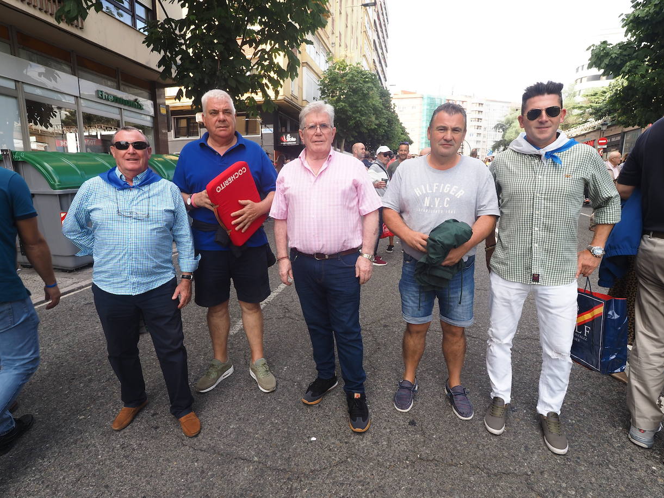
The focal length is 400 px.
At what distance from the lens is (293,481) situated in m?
2.11

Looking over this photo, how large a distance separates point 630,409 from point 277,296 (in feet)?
12.3

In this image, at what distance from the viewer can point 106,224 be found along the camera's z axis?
227 centimetres

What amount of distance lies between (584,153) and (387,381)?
2041 mm

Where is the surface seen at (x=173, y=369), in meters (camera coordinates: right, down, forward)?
(-0.99, 0.75, 2.46)

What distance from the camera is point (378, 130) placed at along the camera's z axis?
1215 inches

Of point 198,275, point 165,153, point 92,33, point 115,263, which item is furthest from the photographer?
point 165,153

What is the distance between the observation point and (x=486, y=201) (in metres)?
2.45

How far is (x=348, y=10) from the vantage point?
4071 centimetres

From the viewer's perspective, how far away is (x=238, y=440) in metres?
2.43

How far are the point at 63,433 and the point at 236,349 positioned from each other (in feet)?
4.79

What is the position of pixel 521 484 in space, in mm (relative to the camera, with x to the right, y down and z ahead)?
(987, 1229, 2110)

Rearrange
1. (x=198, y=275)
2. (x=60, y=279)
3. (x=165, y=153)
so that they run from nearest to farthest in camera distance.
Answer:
(x=198, y=275) → (x=60, y=279) → (x=165, y=153)

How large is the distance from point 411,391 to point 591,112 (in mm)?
45486

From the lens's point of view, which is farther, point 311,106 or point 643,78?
point 643,78

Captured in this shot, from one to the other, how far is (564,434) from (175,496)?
2241 millimetres

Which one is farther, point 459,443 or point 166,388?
point 166,388

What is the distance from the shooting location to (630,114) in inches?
555

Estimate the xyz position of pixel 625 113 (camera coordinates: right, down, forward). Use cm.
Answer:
(1024, -472, 1419)

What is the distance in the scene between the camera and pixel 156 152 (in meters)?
15.4

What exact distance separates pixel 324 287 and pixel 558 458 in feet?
5.44

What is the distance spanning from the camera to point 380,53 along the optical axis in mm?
75088

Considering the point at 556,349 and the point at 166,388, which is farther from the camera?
the point at 166,388
